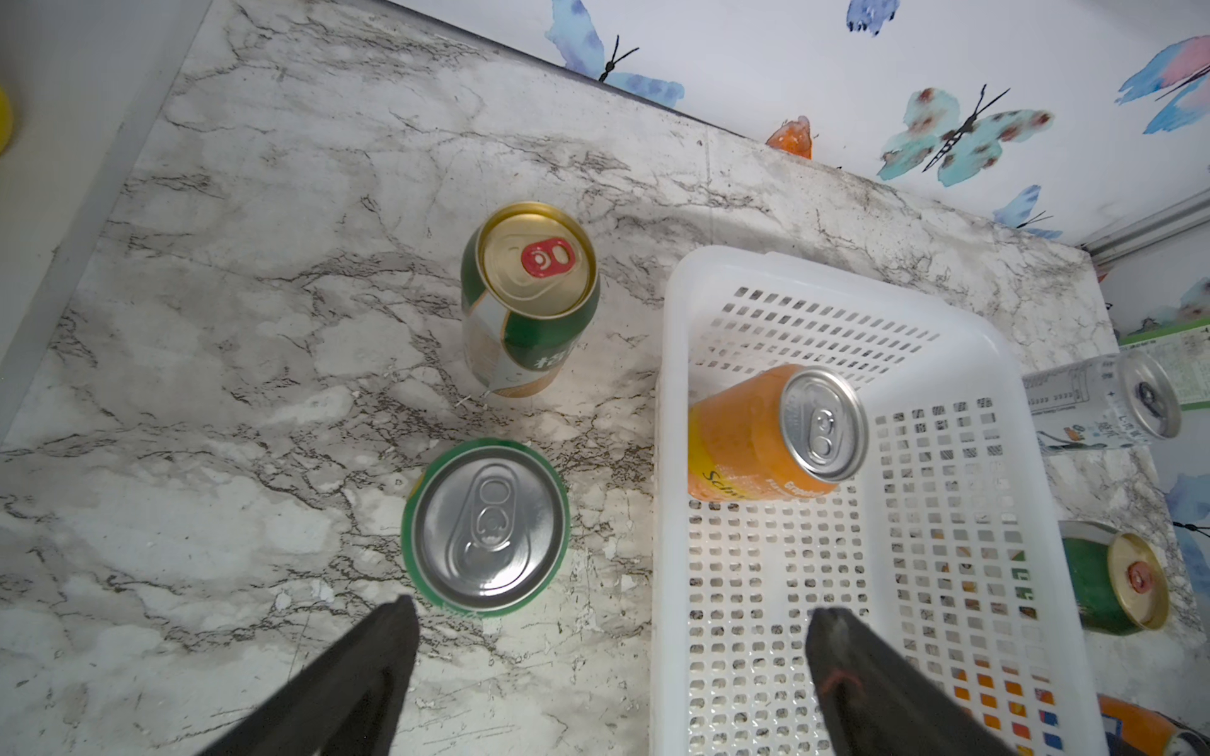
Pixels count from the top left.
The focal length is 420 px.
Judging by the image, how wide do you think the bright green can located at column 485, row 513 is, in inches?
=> 2.3 inches
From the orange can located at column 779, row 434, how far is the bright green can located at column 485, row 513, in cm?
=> 13.1 centimetres
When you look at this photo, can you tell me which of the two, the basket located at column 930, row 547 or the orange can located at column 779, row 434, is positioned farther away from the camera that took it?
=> the basket
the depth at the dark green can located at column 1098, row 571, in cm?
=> 25.6 centimetres
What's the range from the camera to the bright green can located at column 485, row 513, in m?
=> 0.155 metres
